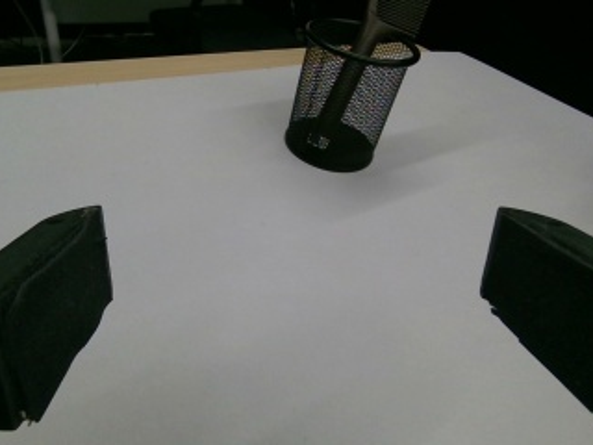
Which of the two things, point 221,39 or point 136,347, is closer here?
point 136,347

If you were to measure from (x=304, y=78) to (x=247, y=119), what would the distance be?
0.08 meters

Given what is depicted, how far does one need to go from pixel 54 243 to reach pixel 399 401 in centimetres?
18.5

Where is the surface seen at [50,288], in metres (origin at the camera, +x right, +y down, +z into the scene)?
(-0.044, 0.012, 0.068)

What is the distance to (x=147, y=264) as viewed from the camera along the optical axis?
22.9 centimetres

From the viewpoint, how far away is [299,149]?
34.7 centimetres

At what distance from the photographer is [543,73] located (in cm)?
76.6

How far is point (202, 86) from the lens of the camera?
41.3 cm

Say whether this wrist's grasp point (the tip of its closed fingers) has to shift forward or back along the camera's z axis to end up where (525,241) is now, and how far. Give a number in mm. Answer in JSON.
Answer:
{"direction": "back", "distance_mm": 26}

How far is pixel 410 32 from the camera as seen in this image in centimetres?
33.3

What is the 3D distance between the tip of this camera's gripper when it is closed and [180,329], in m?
0.12

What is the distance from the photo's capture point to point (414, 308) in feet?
0.83

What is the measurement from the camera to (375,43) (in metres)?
0.33

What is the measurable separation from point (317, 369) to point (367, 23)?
273mm

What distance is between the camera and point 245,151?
1.116 feet

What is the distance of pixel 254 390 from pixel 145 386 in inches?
2.00

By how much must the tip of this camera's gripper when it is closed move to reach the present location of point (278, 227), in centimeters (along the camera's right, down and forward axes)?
(-1.5, -0.3, 16.7)

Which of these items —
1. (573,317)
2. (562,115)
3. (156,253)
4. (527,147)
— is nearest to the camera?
(573,317)

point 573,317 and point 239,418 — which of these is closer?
point 573,317

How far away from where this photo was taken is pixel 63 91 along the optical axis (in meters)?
0.35

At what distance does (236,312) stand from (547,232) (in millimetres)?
167

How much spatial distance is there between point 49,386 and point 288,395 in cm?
14.1

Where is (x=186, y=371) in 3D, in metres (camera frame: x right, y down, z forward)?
(-0.053, 0.071, 0.189)

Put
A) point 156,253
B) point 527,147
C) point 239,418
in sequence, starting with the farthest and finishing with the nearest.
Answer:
1. point 527,147
2. point 156,253
3. point 239,418

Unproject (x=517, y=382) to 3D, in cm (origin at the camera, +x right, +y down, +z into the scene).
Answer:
(12.2, 8.9, 23.1)

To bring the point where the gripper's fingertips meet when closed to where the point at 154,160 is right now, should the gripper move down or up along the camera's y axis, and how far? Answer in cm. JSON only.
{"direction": "up", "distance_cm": 5.5}

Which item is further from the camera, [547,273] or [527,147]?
[527,147]
